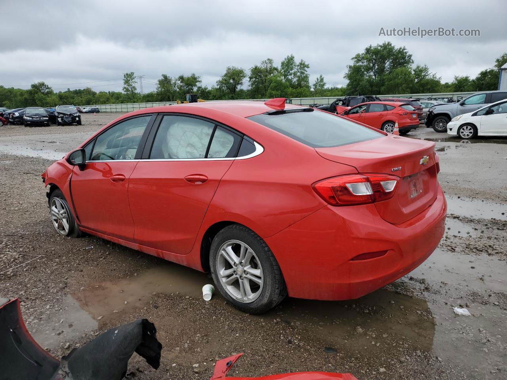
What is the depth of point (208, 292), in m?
3.285
